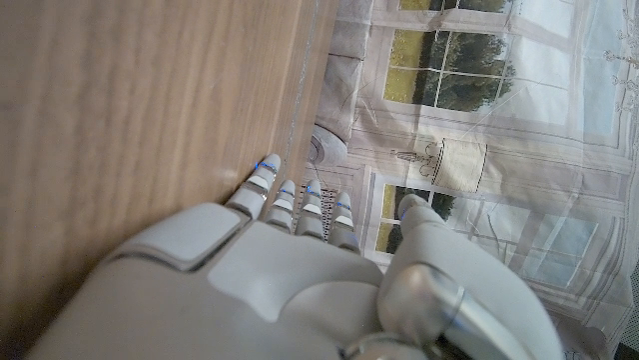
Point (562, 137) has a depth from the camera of 50.6 cm.
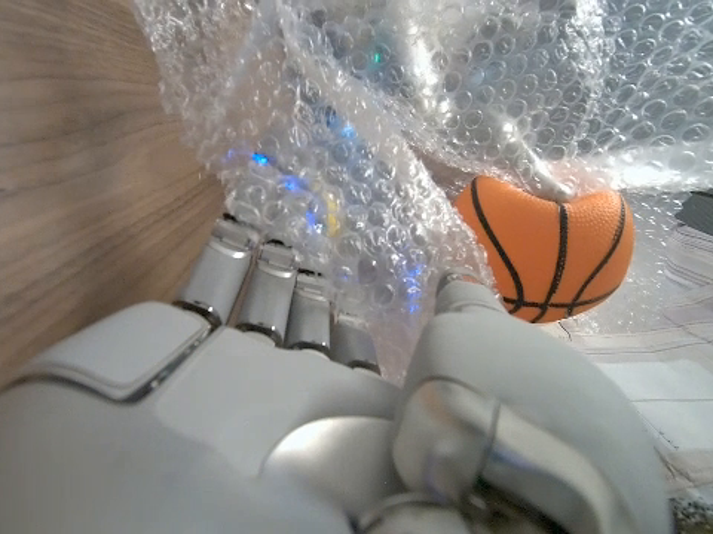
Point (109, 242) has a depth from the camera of 14.5 cm.
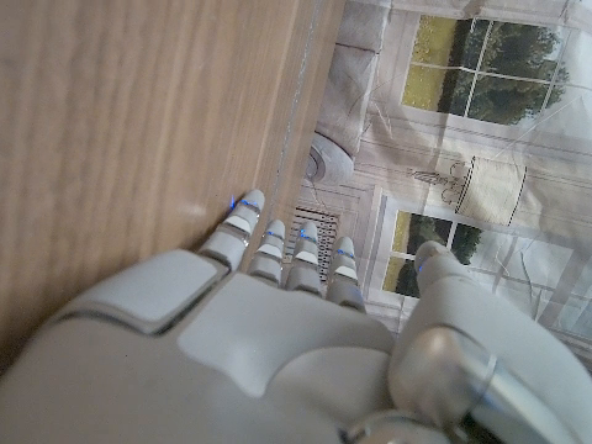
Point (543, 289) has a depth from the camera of 53.6 cm.
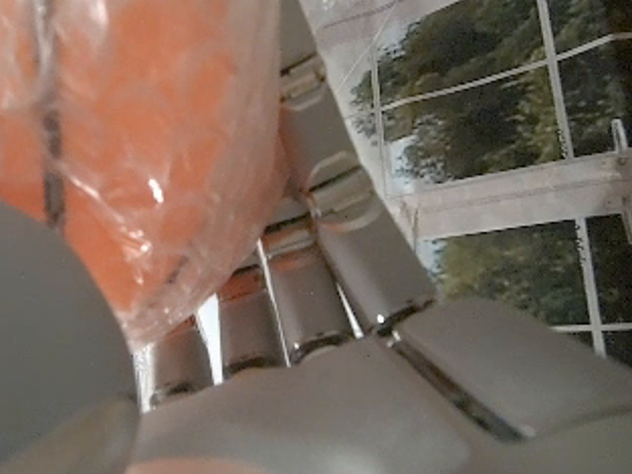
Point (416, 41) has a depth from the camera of 46.2 cm.
